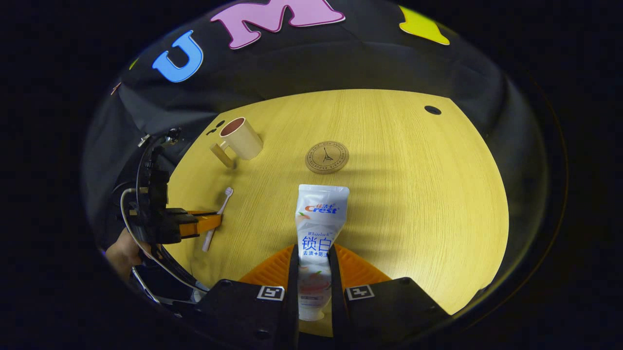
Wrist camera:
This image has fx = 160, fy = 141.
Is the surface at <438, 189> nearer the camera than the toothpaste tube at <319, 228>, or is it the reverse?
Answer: the toothpaste tube at <319, 228>
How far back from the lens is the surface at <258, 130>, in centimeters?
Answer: 47.5cm
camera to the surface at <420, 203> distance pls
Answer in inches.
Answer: 8.5in
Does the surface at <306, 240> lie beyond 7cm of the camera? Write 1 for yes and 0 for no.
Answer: 1
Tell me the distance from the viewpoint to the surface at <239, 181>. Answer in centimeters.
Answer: 35.8cm
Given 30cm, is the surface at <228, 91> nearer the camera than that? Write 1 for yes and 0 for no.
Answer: 0
